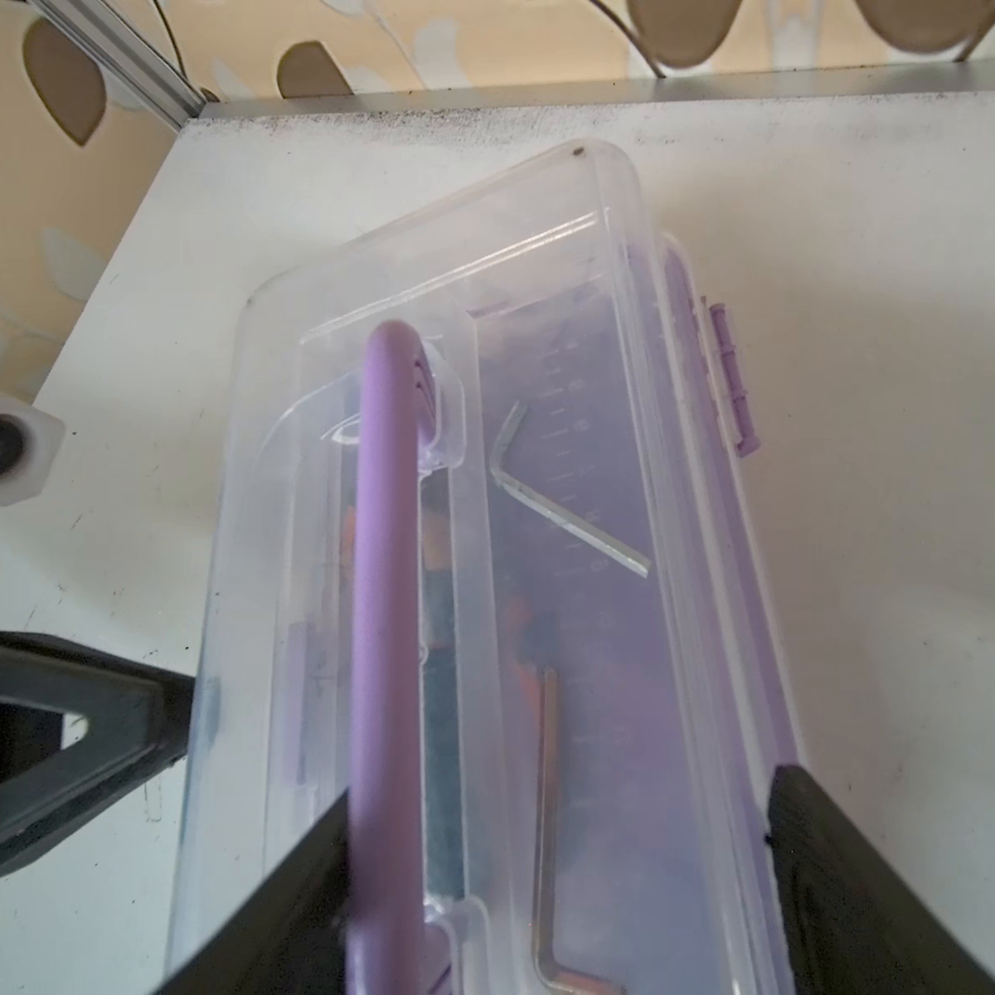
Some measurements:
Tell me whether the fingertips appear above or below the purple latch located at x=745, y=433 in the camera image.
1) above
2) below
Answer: 2
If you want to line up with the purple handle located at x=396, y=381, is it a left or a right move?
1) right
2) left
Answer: 2
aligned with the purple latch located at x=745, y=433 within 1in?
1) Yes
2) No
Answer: 2
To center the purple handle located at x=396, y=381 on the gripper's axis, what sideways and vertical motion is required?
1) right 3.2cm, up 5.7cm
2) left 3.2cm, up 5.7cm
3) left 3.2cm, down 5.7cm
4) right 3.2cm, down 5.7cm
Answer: 2
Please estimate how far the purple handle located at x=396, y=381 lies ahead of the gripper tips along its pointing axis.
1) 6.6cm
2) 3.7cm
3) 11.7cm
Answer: 2
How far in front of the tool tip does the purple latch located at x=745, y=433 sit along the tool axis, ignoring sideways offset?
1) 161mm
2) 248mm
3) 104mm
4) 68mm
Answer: 1
